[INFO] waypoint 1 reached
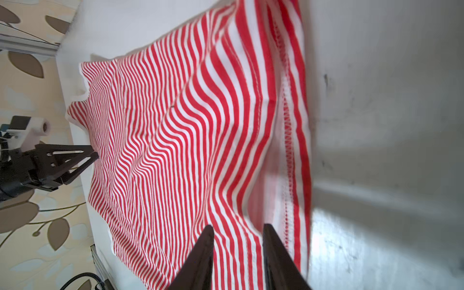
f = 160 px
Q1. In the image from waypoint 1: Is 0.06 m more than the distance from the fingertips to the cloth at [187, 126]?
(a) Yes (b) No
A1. b

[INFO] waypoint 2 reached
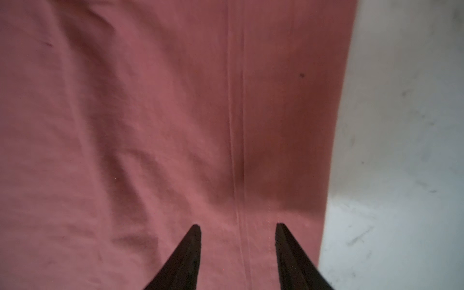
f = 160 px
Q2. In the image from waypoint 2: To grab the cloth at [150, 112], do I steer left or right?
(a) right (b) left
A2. b

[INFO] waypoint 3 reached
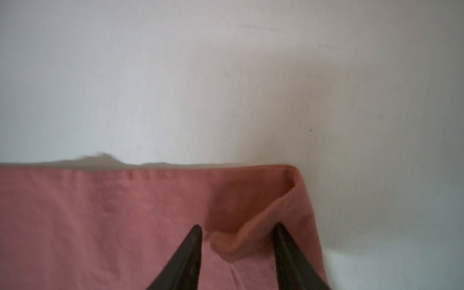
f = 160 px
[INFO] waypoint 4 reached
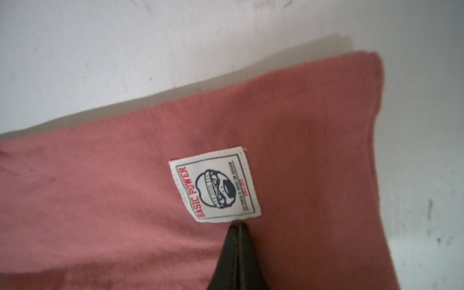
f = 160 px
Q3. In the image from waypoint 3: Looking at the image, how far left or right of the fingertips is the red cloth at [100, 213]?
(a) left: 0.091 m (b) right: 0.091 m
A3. a

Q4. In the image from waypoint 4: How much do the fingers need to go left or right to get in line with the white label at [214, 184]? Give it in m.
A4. left: 0.010 m

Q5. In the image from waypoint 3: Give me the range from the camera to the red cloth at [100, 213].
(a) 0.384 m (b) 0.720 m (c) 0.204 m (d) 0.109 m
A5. d

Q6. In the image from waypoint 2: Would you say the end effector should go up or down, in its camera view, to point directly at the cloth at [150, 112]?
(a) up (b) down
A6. a

